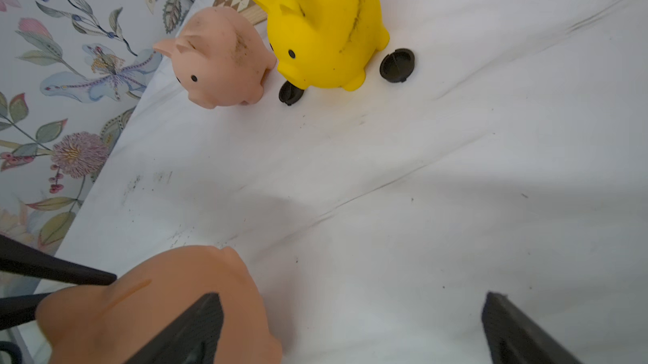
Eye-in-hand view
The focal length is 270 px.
What's the actual width across the peach piggy bank located at [223, 60]? Round it. Spell it out.
eleven centimetres

Give me the depth of the peach piggy bank located at [223, 60]. Round it. Spell it out.
thirty-one centimetres

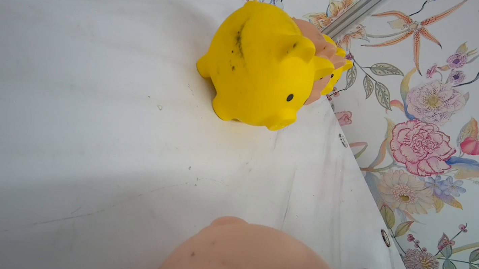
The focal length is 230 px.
What's the actual width across the yellow piggy bank located at [262, 64]? Round it. Spell it out.
ten centimetres

Give me the depth of the yellow piggy bank located at [262, 64]. Round it. Spell it out.
nineteen centimetres

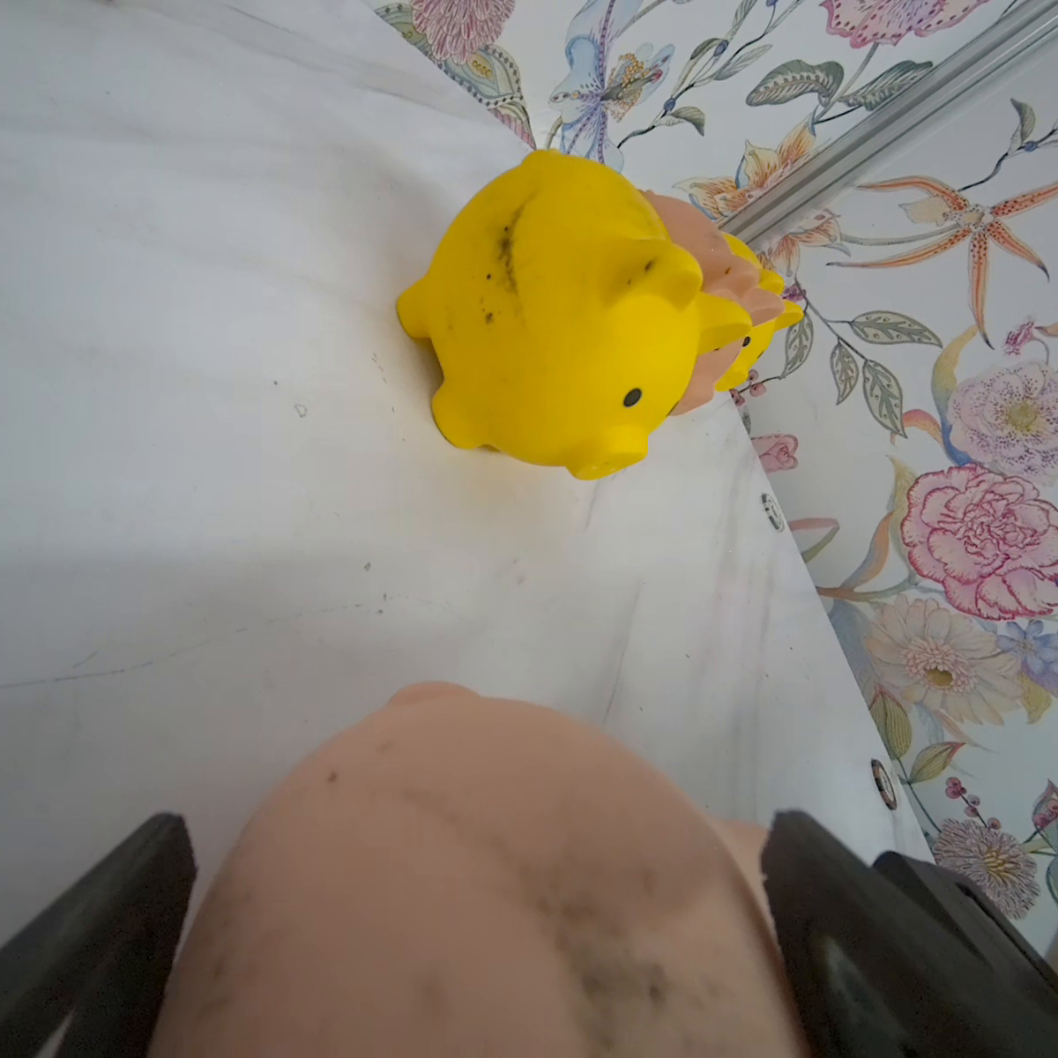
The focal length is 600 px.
Give me the depth of the yellow piggy bank located at [567, 317]. Round it. Spell it out.
nineteen centimetres

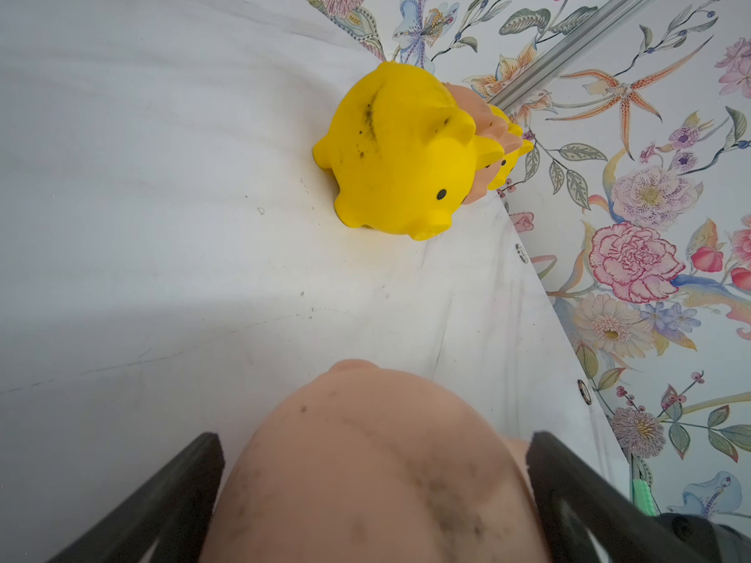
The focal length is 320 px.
Give me the depth of the yellow piggy bank located at [403, 153]. Round it. Spell it out.
nineteen centimetres

